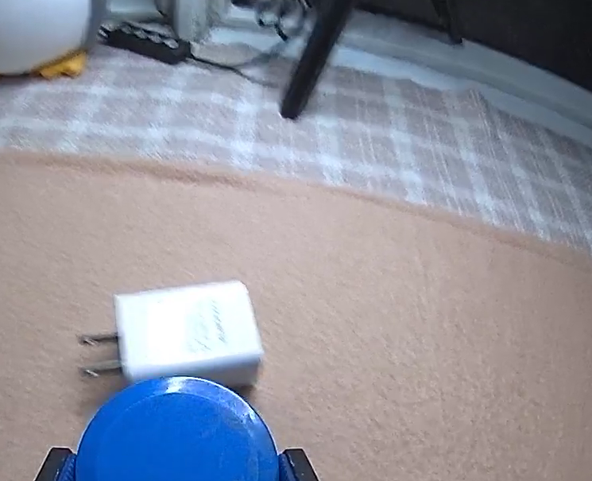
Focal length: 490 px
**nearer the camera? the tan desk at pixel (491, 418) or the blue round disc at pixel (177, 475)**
The blue round disc

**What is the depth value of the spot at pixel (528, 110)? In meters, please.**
Approximately 0.375 m

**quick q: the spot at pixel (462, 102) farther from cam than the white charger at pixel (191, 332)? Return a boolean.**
True

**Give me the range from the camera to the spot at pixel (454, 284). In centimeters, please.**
Approximately 22.7 cm

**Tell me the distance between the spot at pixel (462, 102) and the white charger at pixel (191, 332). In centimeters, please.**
Approximately 28.3 cm

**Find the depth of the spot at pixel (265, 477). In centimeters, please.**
Approximately 9.6 cm

